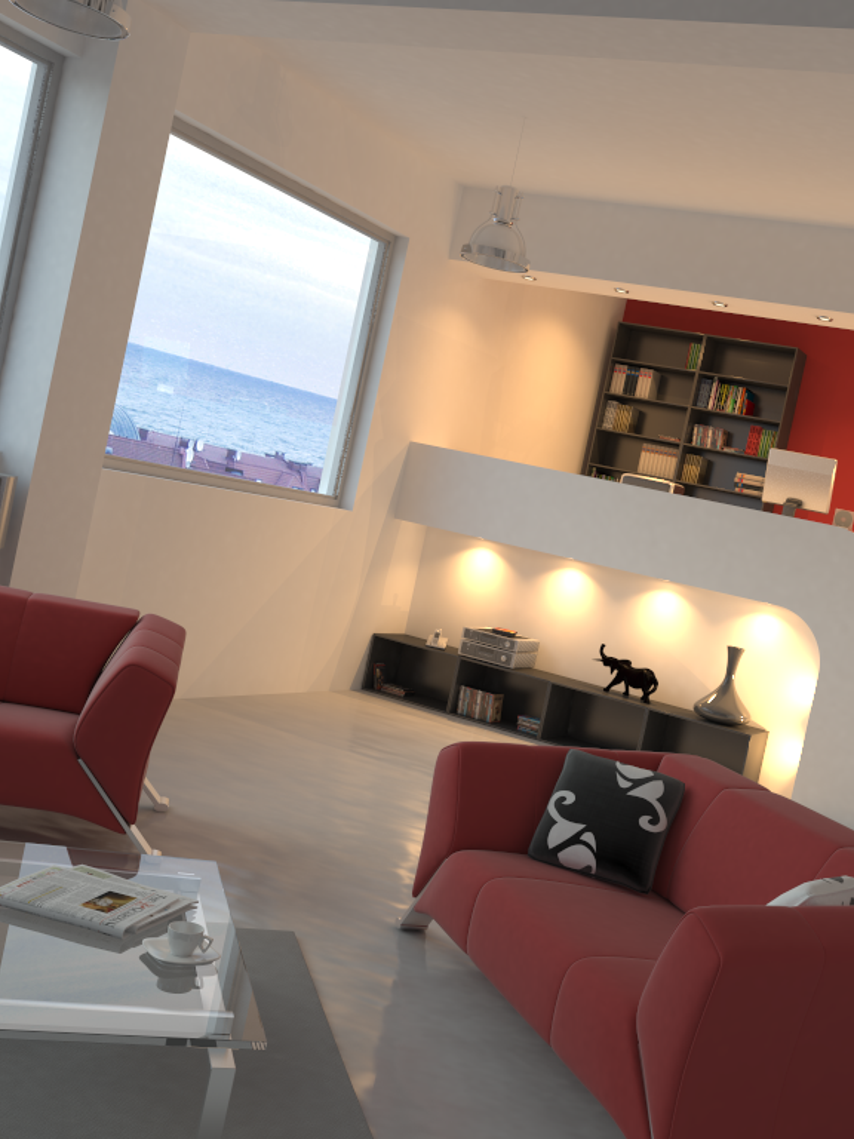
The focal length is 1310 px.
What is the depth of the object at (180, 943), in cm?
295.1
